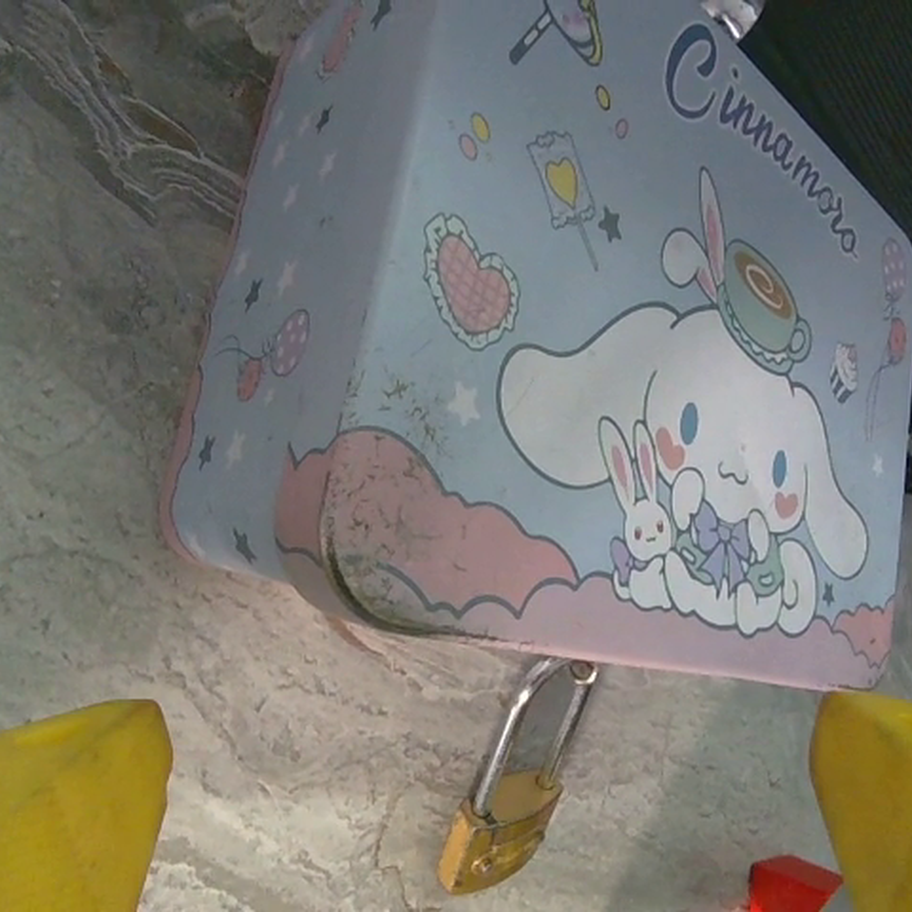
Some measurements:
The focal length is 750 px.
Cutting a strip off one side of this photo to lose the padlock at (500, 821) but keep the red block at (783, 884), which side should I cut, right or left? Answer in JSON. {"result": "left"}
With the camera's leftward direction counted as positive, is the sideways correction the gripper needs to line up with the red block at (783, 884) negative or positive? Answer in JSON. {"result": "negative"}
